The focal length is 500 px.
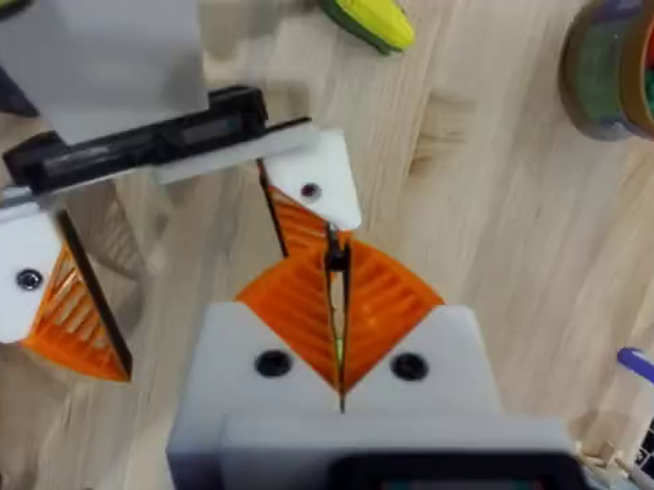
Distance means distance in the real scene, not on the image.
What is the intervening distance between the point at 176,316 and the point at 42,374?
11.6 centimetres

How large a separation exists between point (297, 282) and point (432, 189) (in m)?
0.30

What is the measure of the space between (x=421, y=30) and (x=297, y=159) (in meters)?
0.24

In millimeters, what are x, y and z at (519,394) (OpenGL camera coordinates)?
(213, -165, -551)

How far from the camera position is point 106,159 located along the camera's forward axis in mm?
198

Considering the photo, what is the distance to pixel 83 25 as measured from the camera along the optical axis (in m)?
0.13

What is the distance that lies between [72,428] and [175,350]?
109 mm

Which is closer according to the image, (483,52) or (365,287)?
(365,287)

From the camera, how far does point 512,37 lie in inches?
17.04

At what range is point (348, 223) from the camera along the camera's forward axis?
252 millimetres

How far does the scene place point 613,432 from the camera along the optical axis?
60.8 cm

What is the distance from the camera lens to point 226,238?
1.371 ft

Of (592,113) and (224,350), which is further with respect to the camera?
(592,113)

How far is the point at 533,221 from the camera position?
0.49 metres

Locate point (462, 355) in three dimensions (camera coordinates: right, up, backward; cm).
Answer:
(3.8, -3.1, -13.9)

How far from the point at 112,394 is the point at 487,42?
44.3cm

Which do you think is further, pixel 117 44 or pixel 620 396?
pixel 620 396

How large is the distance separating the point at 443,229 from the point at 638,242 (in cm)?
23.6

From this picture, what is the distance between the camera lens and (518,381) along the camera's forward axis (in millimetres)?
545

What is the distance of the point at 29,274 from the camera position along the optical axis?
0.21m

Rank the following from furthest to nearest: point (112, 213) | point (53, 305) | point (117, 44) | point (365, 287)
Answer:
point (112, 213), point (53, 305), point (365, 287), point (117, 44)

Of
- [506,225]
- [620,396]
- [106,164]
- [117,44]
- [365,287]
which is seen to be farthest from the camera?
[620,396]

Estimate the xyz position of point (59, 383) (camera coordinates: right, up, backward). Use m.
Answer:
(-0.222, -0.115, -0.416)
